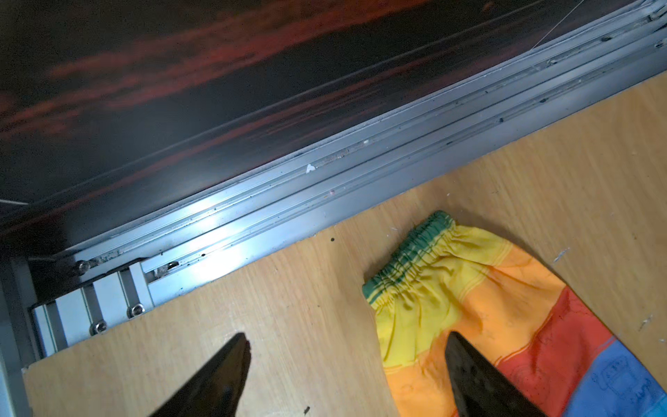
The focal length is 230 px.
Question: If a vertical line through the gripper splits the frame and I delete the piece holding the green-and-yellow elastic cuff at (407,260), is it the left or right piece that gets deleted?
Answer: right

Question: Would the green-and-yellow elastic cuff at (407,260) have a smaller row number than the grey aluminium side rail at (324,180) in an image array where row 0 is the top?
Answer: no

